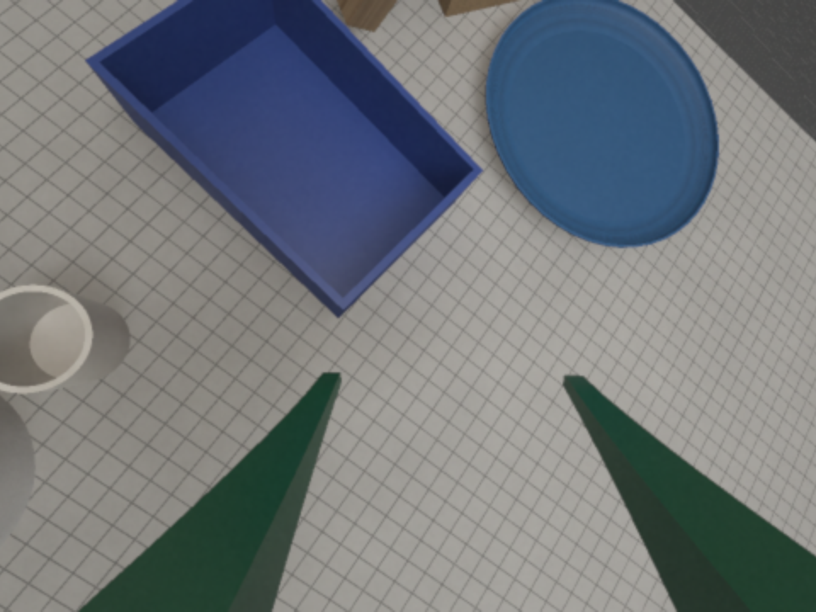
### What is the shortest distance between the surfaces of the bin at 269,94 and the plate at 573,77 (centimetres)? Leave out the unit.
2.8

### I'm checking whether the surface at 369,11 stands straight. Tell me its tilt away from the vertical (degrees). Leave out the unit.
0

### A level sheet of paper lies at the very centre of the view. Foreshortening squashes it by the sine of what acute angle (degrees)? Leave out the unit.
76

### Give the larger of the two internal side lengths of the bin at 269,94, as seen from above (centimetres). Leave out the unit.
11.1

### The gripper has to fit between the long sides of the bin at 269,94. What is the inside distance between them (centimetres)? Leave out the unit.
7.3

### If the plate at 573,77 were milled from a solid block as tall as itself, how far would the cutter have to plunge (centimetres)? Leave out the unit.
0.7

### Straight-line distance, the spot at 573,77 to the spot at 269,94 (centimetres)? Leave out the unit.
15.8

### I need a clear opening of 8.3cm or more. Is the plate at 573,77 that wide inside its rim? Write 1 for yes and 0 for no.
1

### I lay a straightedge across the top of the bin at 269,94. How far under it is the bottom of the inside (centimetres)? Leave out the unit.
3.4

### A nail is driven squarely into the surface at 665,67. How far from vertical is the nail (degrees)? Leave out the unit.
15

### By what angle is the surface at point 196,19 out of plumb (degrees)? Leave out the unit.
0

